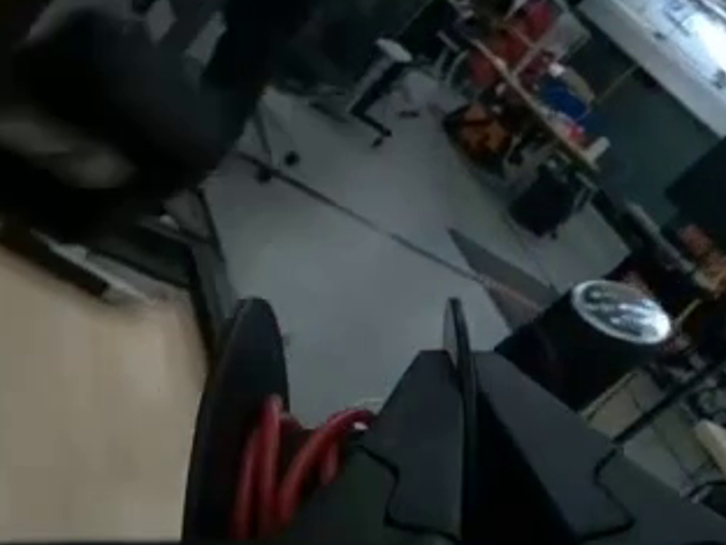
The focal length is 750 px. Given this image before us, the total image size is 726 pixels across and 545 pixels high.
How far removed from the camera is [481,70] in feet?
16.676

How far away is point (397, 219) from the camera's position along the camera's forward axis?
3.971 metres

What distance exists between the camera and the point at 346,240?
10.839 ft

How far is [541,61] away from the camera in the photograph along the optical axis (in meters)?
4.972

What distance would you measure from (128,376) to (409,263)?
313.1 cm

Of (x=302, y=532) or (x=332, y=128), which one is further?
(x=332, y=128)

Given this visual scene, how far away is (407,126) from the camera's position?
16.738 ft

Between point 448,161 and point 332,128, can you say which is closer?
point 332,128

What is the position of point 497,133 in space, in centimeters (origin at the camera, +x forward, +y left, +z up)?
(512.9, -92.7, 95.6)

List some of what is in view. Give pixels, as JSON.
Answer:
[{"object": "cord", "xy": [302, 458]}]

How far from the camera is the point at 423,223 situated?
4238mm

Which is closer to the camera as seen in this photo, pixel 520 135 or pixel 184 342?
pixel 184 342

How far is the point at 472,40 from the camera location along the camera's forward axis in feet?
16.499

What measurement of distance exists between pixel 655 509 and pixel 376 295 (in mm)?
3046

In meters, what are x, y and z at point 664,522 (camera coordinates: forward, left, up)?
(0.059, -0.024, -0.020)

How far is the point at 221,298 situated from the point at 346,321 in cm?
211.1

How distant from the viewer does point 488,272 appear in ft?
14.586

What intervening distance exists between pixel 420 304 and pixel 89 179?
321.8cm
